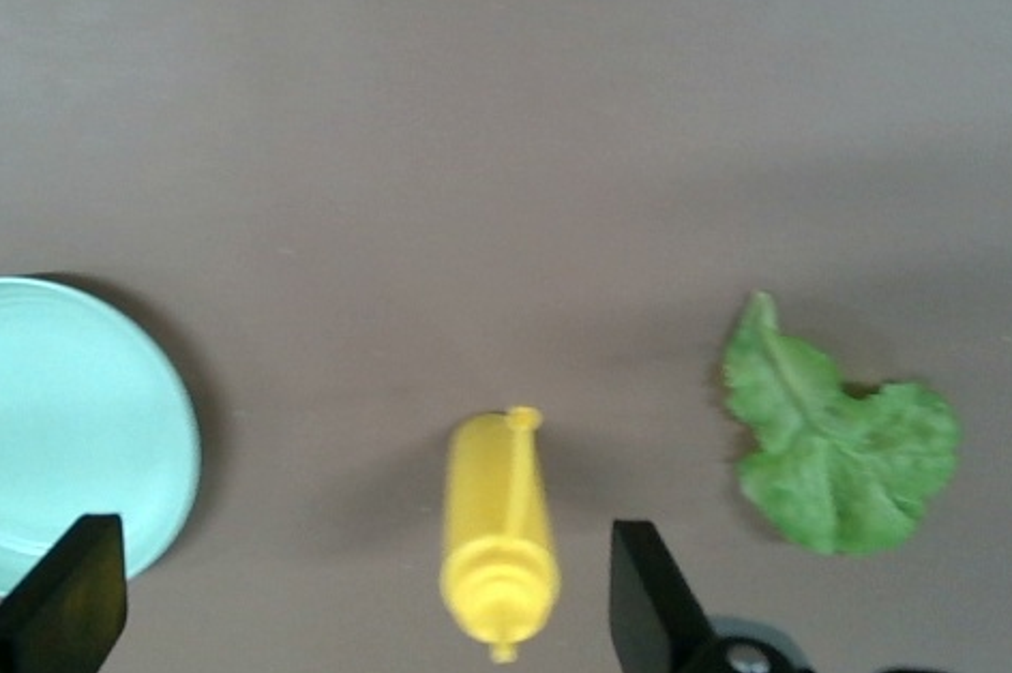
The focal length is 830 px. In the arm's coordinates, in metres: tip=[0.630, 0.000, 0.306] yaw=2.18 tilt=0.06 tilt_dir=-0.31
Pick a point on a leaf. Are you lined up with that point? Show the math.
Leaf: at (845, 470)
Where the gripper would land: (431, 260)
Error right in the picture ≈ 0.234 m
Error up in the picture ≈ -0.121 m
Picture right, in the arm's axes = (cos(yaw), sin(yaw)) = (cos(2.18), sin(2.18)) = (-0.572, 0.820)
Picture up, in the arm's axes = (-sin(yaw), cos(yaw)) = (-0.820, -0.572)
Move = error right · picture right + error up · picture up = 0.234 · (-0.572, 0.820) + (-0.121) · (-0.820, -0.572) = (-0.035, 0.261) m
New position = tip + move = (0.630, 0.000) + (-0.035, 0.261) = (0.595, 0.261) m
Length of the move = √((-0.035)² + 0.261²) = 0.263 m
Lined up (within 0.02 m)? 0.263 ≥ 0.02, so no
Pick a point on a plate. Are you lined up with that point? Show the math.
Plate: at (18, 406)
Where the gripper would land: (431, 260)
Error right in the picture ≈ -0.245 m
Error up in the picture ≈ -0.086 m
Picture right, in the arm's axes = (cos(yaw), sin(yaw)) = (cos(2.18), sin(2.18)) = (-0.572, 0.820)
Picture up, in the arm's axes = (-sin(yaw), cos(yaw)) = (-0.820, -0.572)
Move = error right · picture right + error up · picture up = -0.245 · (-0.572, 0.820) + (-0.086) · (-0.820, -0.572) = (0.211, -0.152) m
New position = tip + move = (0.630, 0.000) + (0.211, -0.152) = (0.841, -0.152) m
Length of the move = √(0.211² + (-0.152)²) = 0.260 m
Lined up (within 0.02 m)? 0.260 ≥ 0.02, so no
